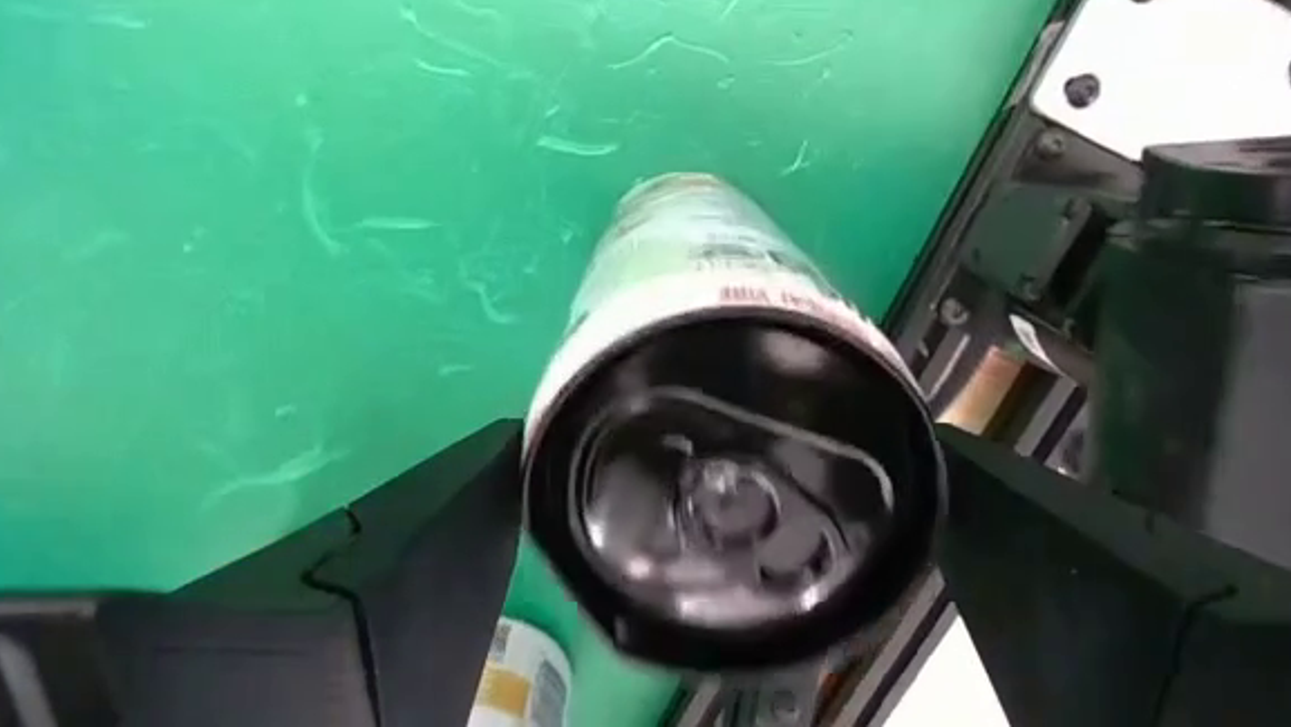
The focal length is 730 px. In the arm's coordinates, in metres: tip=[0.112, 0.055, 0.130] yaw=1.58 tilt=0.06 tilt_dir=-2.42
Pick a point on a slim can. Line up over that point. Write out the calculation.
Slim can: pixel (734, 493)
Spot straight below the gripper: (725, 451)
Error right in the picture ≈ 0.000 m
Error up in the picture ≈ 0.006 m (measured in the arm's xy plane; from this camera angle, the point appears below the landing spot)
Picture right, in the arm's axes = (cos(yaw), sin(yaw)) = (cos(1.58), sin(1.58)) = (-0.009, 1.000)
Picture up, in the arm's axes = (-sin(yaw), cos(yaw)) = (-1.000, -0.009)
Move = error right × picture right + error up × picture up = 0.000 × (-0.009, 1.000) + 0.006 × (-1.000, -0.009) = (-0.006, 0.000) m
New position = tip + move = (0.112, 0.055) + (-0.006, 0.000) = (0.106, 0.055) m
Length of the move = √((-0.006)² + 0.000²) = 0.006 m
Lined up to begin with (within 0.02 m)? 0.006 < 0.02, so yes
